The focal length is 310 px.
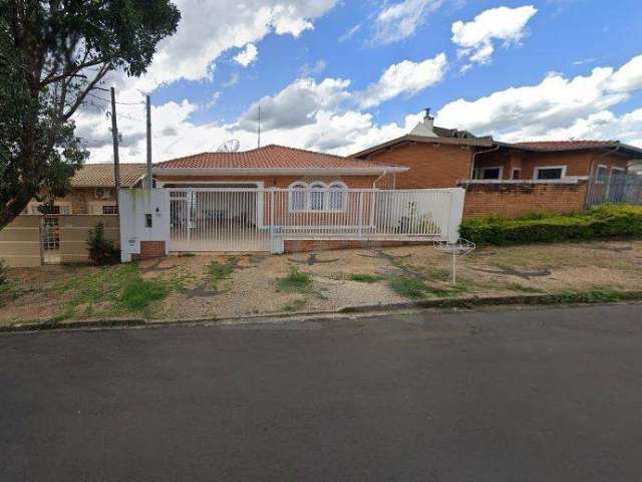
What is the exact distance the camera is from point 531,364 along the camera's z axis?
10.6 ft

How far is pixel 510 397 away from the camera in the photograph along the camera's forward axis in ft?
8.84

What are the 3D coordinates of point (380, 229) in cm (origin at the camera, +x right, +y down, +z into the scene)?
(187, -36, 973)

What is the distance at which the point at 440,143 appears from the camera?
1373cm

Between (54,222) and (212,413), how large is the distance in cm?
960

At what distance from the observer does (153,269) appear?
750 centimetres

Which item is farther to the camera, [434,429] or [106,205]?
[106,205]

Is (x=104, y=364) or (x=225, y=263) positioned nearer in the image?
(x=104, y=364)

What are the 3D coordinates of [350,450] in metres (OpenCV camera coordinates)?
(0.20, 1.44, 2.14)

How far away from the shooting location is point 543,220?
9547mm

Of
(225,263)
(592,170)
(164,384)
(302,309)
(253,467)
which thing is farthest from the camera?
(592,170)

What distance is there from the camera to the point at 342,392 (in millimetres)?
2809

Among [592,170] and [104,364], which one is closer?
[104,364]

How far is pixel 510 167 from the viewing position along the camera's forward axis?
14578 mm

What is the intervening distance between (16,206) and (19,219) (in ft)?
9.76

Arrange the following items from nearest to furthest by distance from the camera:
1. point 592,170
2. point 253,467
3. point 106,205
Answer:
1. point 253,467
2. point 592,170
3. point 106,205

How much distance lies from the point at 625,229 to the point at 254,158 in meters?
13.4

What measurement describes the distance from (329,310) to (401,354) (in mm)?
1557

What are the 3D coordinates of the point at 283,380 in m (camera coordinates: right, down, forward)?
(-0.37, 1.35, 3.02)

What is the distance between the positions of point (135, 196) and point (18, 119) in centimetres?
322

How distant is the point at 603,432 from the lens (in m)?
2.25

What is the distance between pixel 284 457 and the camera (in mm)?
2080

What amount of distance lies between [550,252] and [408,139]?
848cm
